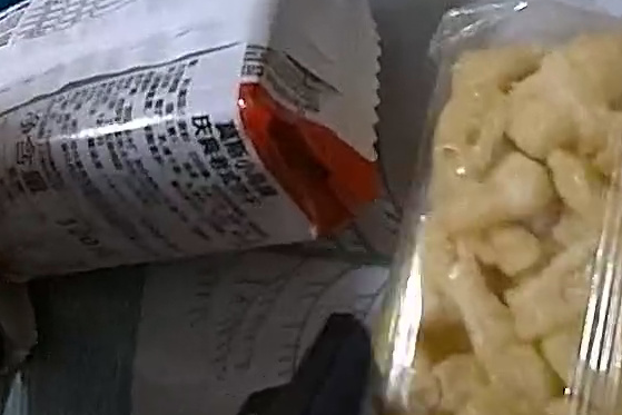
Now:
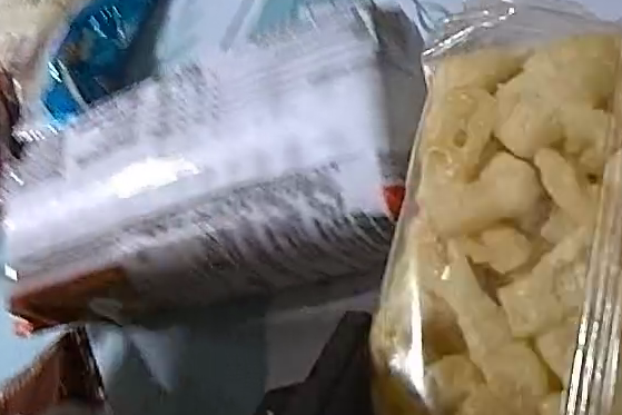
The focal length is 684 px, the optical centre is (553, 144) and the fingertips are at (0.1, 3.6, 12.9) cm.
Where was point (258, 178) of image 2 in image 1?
[105, 73]
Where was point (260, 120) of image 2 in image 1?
[135, 13]
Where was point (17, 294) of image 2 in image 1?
out of view
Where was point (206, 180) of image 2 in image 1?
[55, 78]
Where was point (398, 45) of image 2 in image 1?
out of view
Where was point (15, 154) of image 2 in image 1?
out of view
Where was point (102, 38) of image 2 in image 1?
out of view
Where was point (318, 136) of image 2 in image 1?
[189, 27]
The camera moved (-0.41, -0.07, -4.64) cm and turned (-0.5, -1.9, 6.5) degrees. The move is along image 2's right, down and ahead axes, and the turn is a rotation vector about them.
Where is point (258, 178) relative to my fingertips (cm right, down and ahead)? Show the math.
In image 1: (105, 73)
Lens distortion: too large to triangulate
Estimated depth ≈ 15.5 cm
Right of the camera ≈ -7.1 cm
Down from the camera ≈ 0.8 cm
From the fingertips = (right, down, depth) - fingertips = (-7.1, 0.8, 15.5) - (0.1, 3.6, 12.9) = (-7.2, -2.8, 2.6) cm
Is that point where the fingertips would close? no
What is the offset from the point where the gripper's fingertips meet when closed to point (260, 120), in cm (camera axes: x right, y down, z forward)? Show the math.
In image 1: (135, 13)
Lens distortion: too large to triangulate
Estimated depth ≈ 15.7 cm
Right of the camera ≈ -7.2 cm
Down from the camera ≈ -0.6 cm
From the fingertips = (right, down, depth) - fingertips = (-7.2, -0.6, 15.7) - (0.1, 3.6, 12.9) = (-7.3, -4.2, 2.8) cm
Is that point where the fingertips would close? no
